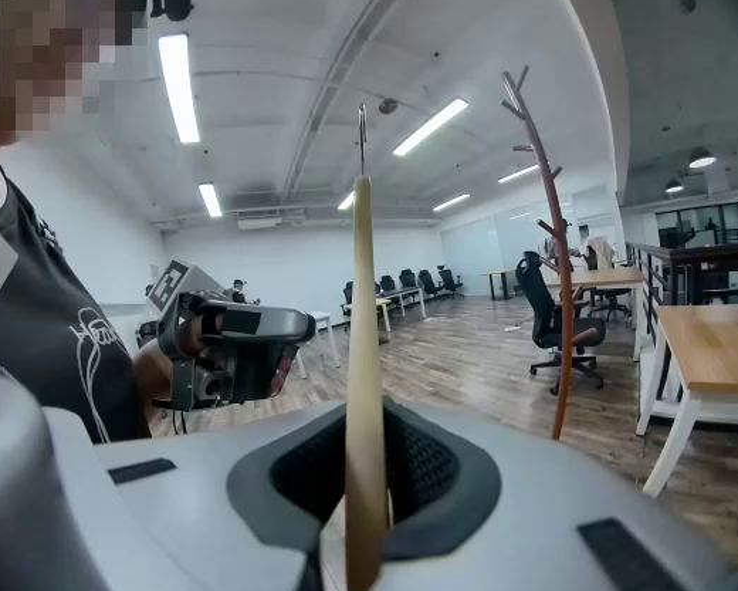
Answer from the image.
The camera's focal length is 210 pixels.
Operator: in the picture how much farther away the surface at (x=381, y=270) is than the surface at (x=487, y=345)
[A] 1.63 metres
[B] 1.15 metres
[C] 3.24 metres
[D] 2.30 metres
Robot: C
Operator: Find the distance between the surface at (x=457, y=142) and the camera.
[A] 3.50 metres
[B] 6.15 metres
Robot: A
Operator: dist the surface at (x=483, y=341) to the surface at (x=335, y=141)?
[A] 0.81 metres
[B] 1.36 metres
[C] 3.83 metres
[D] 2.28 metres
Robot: C
